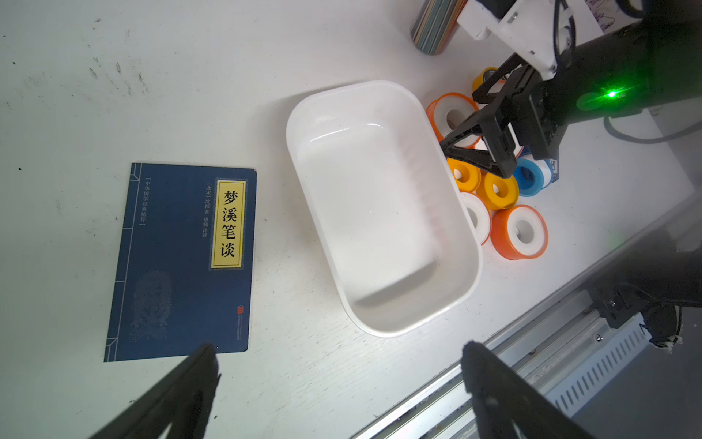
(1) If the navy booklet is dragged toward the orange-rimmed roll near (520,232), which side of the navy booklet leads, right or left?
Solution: Right
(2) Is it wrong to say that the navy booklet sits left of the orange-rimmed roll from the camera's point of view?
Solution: No
